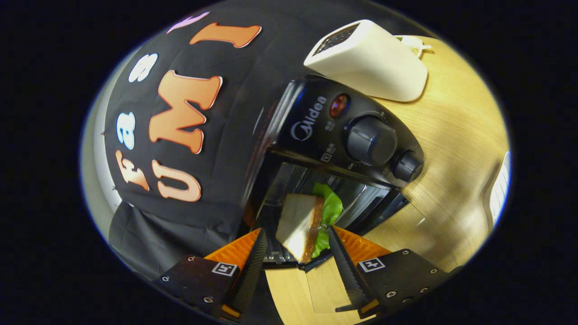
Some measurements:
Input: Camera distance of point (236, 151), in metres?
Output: 0.554m
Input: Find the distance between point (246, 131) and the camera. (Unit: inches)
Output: 20.1in
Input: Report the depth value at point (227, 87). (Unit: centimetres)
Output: 39.6cm
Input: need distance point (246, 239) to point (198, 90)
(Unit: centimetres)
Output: 55.1cm
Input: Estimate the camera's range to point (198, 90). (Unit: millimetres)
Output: 371mm
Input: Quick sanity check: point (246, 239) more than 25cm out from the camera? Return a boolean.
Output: False
